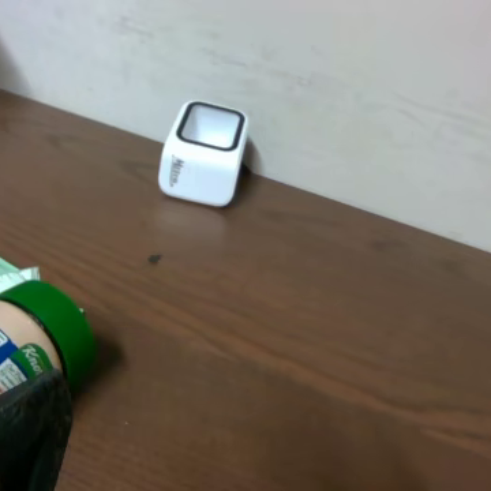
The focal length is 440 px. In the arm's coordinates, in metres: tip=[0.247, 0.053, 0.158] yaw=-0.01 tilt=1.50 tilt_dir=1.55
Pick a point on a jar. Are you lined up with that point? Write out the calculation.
Jar: pixel (21, 336)
Going straight down, the gripper lands: below the image
Gap right in the image ≈ -0.115 m
Gap up in the image ≈ 0.103 m
Image right, in the arm's axes = (cos(yaw), sin(yaw)) = (cos(-0.01), sin(-0.01)) = (1.000, -0.010)
Image up, in the arm's axes = (-sin(yaw), cos(yaw)) = (0.010, 1.000)
Move = gap right · image right + gap up · image up = -0.115 · (1.000, -0.010) + 0.103 · (0.010, 1.000) = (-0.114, 0.104) m
Goal = tip + move = (0.247, 0.053) + (-0.114, 0.104) = (0.133, 0.157) m
Distance to move = √((-0.114)² + 0.104²) = 0.154 m
Lined up (within 0.02 m)? 0.154 ≥ 0.02, so no
